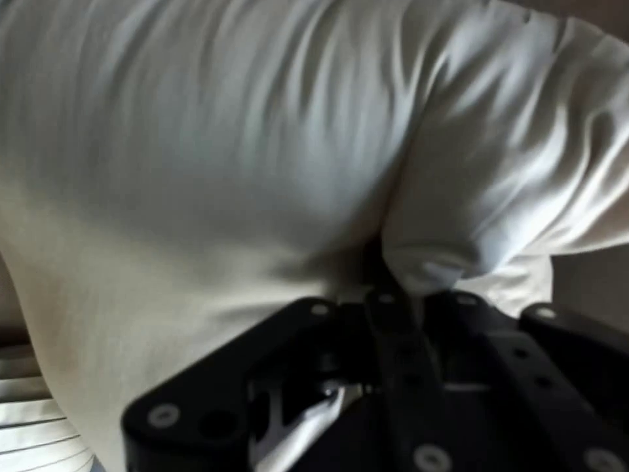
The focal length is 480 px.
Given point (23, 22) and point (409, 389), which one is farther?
point (23, 22)

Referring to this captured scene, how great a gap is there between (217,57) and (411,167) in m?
0.065

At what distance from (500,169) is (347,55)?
54 millimetres

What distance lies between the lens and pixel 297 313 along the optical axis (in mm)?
117

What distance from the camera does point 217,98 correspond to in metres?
0.137

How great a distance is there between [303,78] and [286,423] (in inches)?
3.65

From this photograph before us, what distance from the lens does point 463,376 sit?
4.79 inches

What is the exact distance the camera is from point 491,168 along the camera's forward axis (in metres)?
0.136

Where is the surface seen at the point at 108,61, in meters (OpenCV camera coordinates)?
(-0.057, -0.048, 0.132)

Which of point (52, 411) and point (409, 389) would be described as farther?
point (52, 411)

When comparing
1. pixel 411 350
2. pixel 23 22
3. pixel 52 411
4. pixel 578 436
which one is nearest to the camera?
pixel 578 436

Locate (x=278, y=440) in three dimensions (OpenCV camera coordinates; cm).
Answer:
(-0.8, 4.7, 11.1)

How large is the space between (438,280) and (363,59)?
0.067 m

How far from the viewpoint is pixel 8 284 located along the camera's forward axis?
10.71 inches

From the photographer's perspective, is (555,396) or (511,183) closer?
(555,396)

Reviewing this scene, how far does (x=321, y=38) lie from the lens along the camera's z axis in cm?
13.7

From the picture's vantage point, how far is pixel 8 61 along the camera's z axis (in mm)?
130

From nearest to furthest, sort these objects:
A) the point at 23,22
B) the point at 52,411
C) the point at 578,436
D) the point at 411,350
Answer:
the point at 578,436 → the point at 411,350 → the point at 23,22 → the point at 52,411

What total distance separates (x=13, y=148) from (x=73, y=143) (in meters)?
0.018

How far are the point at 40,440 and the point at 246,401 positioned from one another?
23.8 centimetres

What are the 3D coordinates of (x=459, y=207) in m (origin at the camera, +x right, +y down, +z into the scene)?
(0.041, -0.008, 0.138)

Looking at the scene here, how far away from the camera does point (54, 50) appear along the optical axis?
0.130 meters

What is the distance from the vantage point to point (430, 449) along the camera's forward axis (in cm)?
7.0
